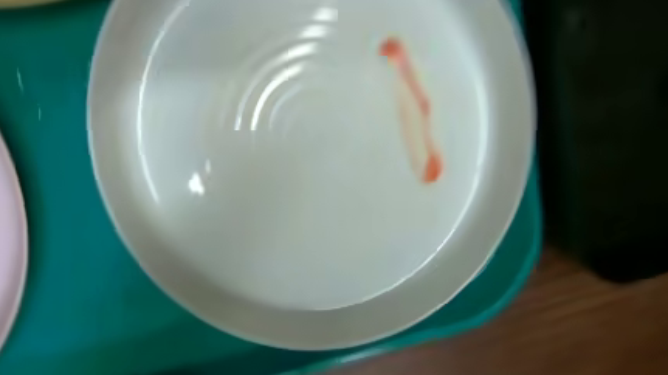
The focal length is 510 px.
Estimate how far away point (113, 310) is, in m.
0.22
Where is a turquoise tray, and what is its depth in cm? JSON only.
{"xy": [59, 354], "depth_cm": 22.3}
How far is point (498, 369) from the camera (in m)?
0.28
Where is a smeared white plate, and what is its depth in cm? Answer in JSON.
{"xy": [306, 152], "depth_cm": 22.6}
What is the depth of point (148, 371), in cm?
23.3
